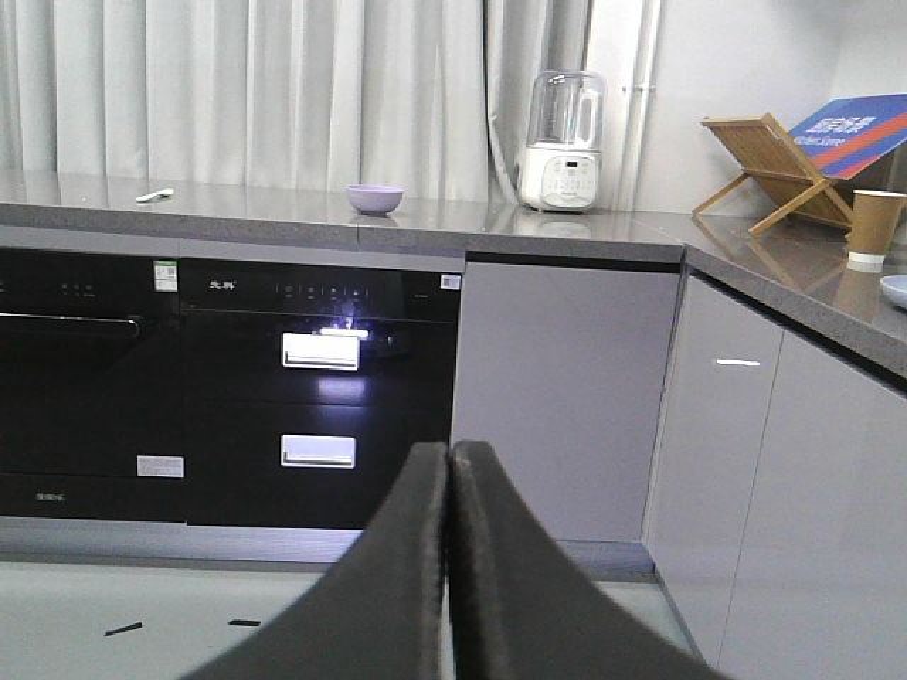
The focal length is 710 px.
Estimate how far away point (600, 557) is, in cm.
163.3
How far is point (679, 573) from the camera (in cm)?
141.6
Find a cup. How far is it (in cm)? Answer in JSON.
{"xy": [875, 227], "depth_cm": 118.8}
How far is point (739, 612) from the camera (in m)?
1.150
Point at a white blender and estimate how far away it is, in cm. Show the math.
Location: (564, 142)
Opposite edges: (556, 209), (563, 71)
Apparent span = sqrt((563 - 556)**2 + (209 - 71)**2) = 138 px
True span ~ 33.5 cm
Distance from the camera = focal length * true span / apparent span = 710 * 33.5 / 138 = 172.4 cm
